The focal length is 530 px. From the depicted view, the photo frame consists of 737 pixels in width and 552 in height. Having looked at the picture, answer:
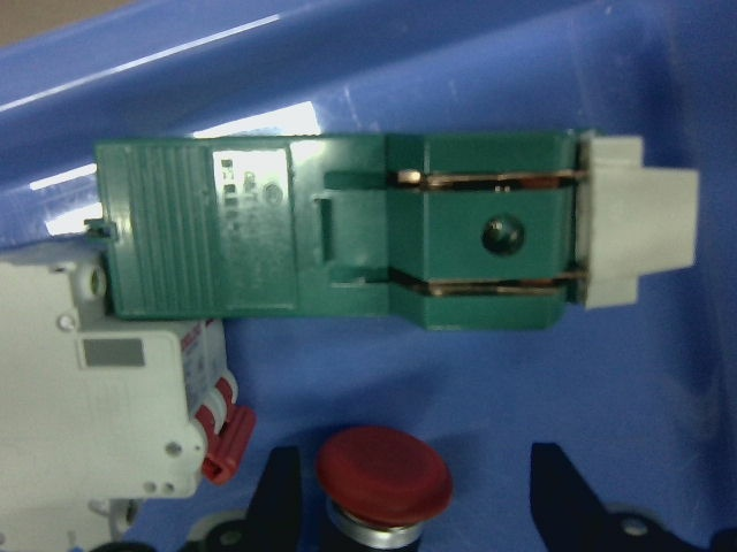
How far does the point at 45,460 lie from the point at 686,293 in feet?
0.598

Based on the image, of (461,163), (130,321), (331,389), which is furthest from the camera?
(331,389)

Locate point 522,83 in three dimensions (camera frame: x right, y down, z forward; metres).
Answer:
(0.041, -0.054, 0.147)

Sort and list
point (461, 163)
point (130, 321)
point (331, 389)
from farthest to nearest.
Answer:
point (331, 389), point (130, 321), point (461, 163)

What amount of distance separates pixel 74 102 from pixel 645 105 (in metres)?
0.147

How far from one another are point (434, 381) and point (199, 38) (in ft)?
0.373

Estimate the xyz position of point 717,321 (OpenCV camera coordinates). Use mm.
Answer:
(103, 13, 159)

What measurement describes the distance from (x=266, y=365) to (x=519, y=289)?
86 millimetres

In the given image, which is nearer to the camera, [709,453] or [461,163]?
[461,163]

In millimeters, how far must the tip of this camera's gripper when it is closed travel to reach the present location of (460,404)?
25

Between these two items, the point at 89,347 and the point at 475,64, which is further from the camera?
the point at 475,64

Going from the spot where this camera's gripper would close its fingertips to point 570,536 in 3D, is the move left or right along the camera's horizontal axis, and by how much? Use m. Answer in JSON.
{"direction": "right", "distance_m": 0.032}

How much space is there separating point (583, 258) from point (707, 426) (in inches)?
3.66

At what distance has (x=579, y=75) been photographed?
0.481 feet

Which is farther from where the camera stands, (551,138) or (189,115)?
(189,115)

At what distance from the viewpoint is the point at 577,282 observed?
121mm

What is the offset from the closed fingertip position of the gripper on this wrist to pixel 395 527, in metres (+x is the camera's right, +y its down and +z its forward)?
(-0.006, 0.006, -0.025)

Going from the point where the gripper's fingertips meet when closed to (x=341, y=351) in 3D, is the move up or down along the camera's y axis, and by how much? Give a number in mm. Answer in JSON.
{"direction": "up", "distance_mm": 35}

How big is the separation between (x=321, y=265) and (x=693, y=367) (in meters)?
0.122

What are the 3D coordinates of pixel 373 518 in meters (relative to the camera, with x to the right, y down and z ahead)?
(0.001, 0.060, 0.134)

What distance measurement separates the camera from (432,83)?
0.147 meters

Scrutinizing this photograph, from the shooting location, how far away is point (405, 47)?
14.0 centimetres

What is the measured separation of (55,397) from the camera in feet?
0.422

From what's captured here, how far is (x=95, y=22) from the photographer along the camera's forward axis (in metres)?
0.114

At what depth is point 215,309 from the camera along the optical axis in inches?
5.06

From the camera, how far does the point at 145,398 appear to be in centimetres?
12.9

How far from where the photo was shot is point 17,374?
127 millimetres
